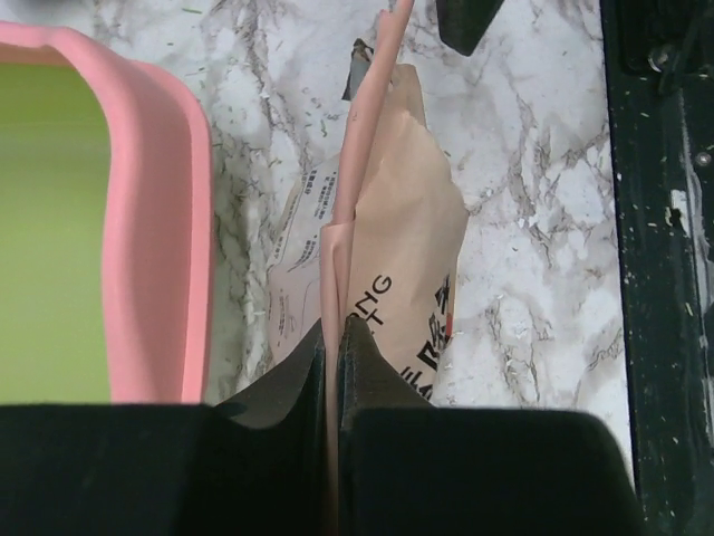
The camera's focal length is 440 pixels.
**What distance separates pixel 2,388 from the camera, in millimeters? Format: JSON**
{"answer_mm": 353}

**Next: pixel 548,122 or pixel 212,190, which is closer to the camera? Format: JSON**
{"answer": "pixel 212,190"}

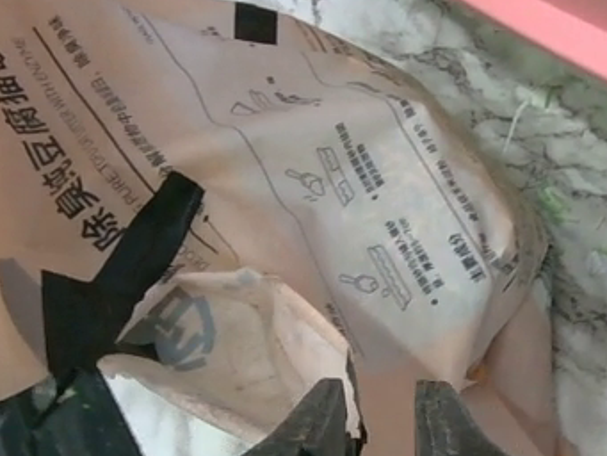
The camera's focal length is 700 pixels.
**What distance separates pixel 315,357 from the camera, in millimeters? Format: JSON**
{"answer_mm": 186}

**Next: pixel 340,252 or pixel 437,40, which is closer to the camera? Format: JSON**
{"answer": "pixel 340,252"}

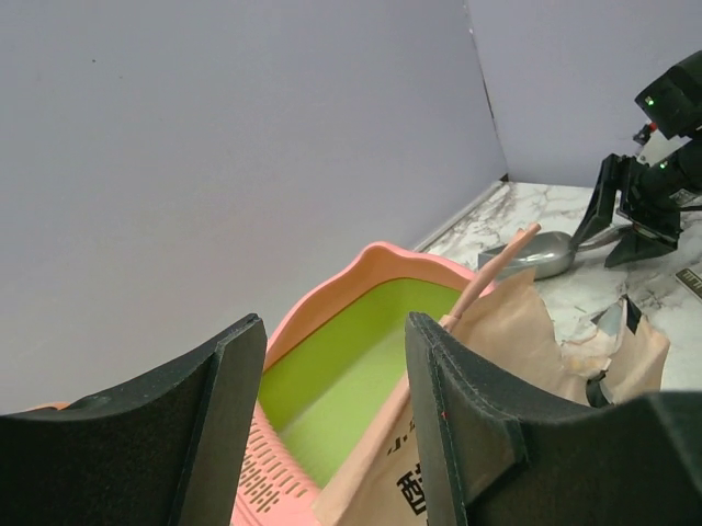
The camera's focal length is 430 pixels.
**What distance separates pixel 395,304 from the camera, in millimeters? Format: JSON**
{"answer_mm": 643}

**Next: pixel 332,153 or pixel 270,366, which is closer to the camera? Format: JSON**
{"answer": "pixel 270,366"}

